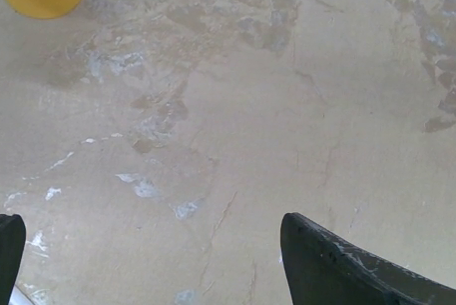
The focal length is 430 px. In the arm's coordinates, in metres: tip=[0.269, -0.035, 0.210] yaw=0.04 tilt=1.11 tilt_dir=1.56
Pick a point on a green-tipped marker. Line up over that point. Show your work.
Green-tipped marker: pixel (21, 304)
Spot straight below the gripper: (133, 251)
Gap right in the image ≈ -0.081 m
Gap up in the image ≈ -0.038 m
Image right, in the arm's axes = (cos(yaw), sin(yaw)) = (cos(0.04), sin(0.04)) = (0.999, 0.040)
Image up, in the arm's axes = (-sin(yaw), cos(yaw)) = (-0.040, 0.999)
Move = gap right * image right + gap up * image up = -0.081 * (0.999, 0.040) + (-0.038) * (-0.040, 0.999) = (-0.079, -0.041) m
New position = tip + move = (0.269, -0.035) + (-0.079, -0.041) = (0.190, -0.076) m
Length of the move = sqrt((-0.079)^2 + (-0.041)^2) = 0.089 m
Already lined up (within 0.02 m)? 0.089 >= 0.02, so no
